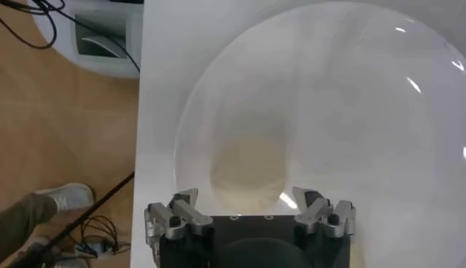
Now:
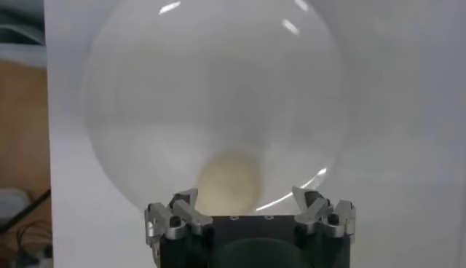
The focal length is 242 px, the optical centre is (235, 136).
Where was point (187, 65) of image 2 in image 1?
[288, 117]
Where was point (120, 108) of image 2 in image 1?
[210, 161]
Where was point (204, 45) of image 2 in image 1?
[311, 94]
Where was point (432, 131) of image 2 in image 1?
out of view
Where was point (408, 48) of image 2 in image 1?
out of view
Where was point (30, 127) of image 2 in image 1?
[97, 129]
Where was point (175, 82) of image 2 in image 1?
[272, 135]
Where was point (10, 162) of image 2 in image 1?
[79, 160]
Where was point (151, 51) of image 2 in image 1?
[250, 99]
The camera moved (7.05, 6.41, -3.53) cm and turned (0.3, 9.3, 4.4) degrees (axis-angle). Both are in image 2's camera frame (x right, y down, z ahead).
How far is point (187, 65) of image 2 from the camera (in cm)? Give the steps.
Match in image 1: (288, 117)
Lens distortion: small
Corrected for the turn = (288, 117) rotated by (-0.3, -9.3, -4.4) degrees = (246, 116)
Shift in x = 246 - 187 = 59 px
Pixels from centre = 246 - 235 = 11 px
Depth = (focal length * move right - pixels from centre * move ahead) / shift = (242 * 7.05 - 11 * (-3.53)) / 59 = (1706.1 - (-38.83)) / 59 = 1744.93 / 59 = 29.6 cm
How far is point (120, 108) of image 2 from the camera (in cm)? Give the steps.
Match in image 1: (210, 161)
Lens distortion: small
Corrected for the turn = (210, 161) rotated by (-0.3, -9.3, -4.4) degrees = (171, 166)
Shift in y = 166 - 108 = 58 px
Pixels from centre = 166 - 136 = 30 px
Depth = (focal length * move down - pixels from centre * move ahead) / shift = (242 * 6.41 - 30 * (-3.53)) / 58 = (1551.22 - (-105.9)) / 58 = 1657.12 / 58 = 28.6 cm
